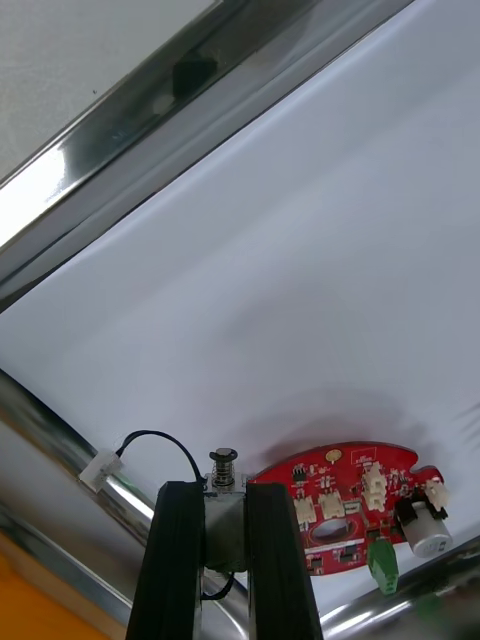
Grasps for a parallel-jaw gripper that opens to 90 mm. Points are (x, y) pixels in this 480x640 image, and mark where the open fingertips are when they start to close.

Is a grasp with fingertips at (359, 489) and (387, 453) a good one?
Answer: No

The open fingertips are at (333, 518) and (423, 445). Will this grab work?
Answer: No

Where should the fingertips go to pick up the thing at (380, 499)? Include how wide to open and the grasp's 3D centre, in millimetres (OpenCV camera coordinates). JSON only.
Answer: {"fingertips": [[322, 485], [420, 475]], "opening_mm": 39, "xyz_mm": [54, 65, 149]}

